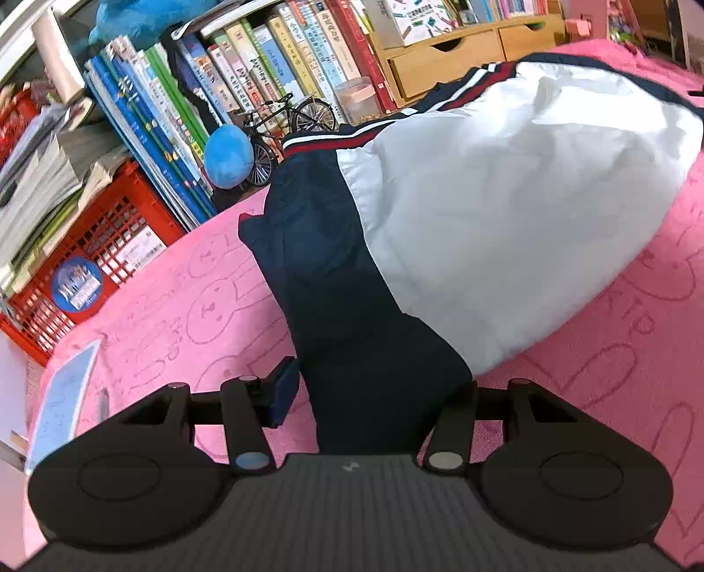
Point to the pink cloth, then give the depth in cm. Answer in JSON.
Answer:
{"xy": [176, 308], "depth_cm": 27.6}

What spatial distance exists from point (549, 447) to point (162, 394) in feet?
0.332

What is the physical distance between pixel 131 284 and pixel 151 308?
101 millimetres

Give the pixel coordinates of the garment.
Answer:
(484,211)

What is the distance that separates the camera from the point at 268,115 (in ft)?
1.302

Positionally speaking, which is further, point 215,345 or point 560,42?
point 560,42

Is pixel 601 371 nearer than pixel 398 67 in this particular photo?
Yes

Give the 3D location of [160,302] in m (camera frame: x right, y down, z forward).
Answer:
(-0.195, 0.018, 0.299)

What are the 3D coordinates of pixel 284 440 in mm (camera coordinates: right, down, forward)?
(-33, 78, 150)

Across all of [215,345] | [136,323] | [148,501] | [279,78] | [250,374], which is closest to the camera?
[148,501]

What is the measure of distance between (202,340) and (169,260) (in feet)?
0.596

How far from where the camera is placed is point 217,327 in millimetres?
233

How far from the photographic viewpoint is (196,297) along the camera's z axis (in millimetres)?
274

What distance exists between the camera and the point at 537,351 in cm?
13.1

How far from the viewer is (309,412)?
0.156 m

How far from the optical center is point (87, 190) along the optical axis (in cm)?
24.1

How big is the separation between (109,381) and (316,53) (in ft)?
1.569

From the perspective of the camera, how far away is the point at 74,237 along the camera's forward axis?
1.006ft

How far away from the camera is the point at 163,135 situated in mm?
323

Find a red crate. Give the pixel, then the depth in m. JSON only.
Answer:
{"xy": [101, 247], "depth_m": 0.336}
